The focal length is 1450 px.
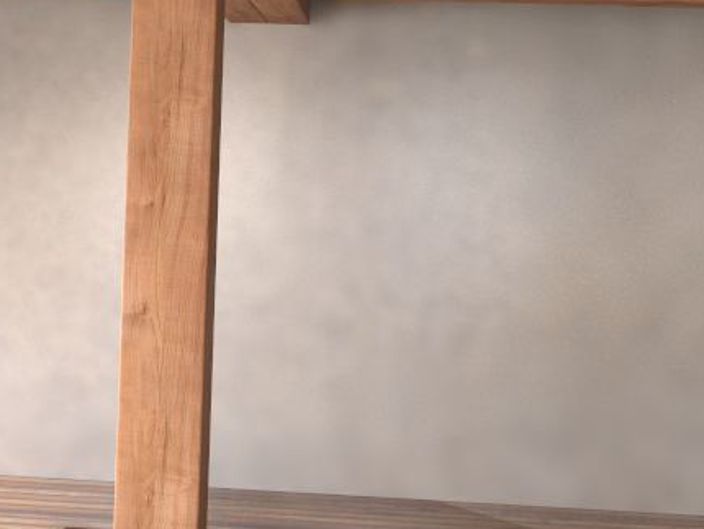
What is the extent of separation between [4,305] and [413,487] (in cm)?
297

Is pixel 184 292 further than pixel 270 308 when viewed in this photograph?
No

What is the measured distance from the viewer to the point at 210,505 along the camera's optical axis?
930 centimetres

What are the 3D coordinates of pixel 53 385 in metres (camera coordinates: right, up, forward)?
(-2.00, -0.81, 9.71)

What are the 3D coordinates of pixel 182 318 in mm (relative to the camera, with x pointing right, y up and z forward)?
(-577, -184, 4940)

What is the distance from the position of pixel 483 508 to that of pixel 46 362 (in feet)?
9.90

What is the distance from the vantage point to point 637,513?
9697mm

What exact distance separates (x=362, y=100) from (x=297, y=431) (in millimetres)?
2222

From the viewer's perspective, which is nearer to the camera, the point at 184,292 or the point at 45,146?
the point at 184,292

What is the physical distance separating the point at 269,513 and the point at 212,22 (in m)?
4.93

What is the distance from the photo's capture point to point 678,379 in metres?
9.66

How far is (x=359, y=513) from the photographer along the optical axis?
930 centimetres

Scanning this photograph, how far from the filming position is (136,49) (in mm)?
4861

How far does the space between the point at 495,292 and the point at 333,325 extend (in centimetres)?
108

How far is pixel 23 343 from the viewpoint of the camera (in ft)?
31.8

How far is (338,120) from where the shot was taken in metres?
9.53

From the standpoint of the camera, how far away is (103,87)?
9.53 m

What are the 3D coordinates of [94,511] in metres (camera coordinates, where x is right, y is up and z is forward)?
(-1.59, -1.51, 8.98)

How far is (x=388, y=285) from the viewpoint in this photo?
31.6 feet

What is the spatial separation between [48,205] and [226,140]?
1.28m
